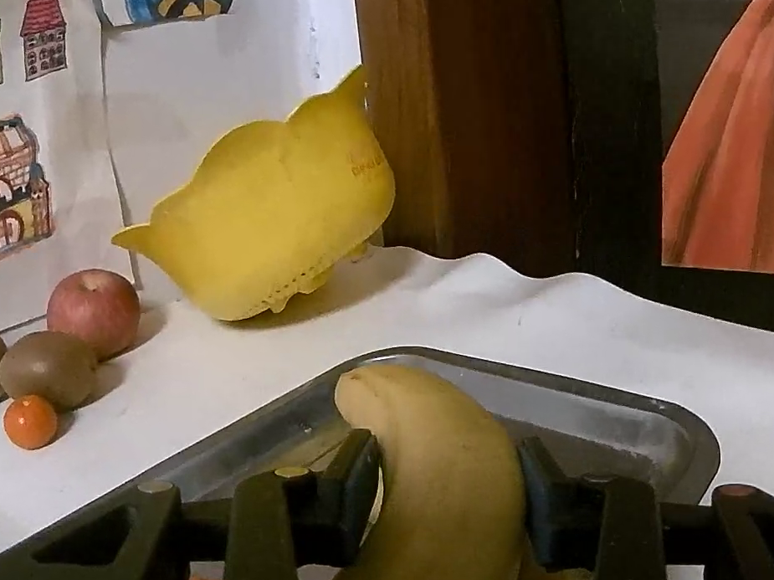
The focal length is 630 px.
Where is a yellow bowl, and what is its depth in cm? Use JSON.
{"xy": [288, 197], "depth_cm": 36.1}
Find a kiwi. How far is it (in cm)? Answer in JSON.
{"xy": [46, 364], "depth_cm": 31.6}
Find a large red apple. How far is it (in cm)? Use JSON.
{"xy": [97, 307], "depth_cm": 38.2}
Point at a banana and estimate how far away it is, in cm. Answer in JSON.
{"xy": [441, 515], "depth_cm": 11.4}
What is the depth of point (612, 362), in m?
0.338
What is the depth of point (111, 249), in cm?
45.0
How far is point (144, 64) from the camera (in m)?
0.441
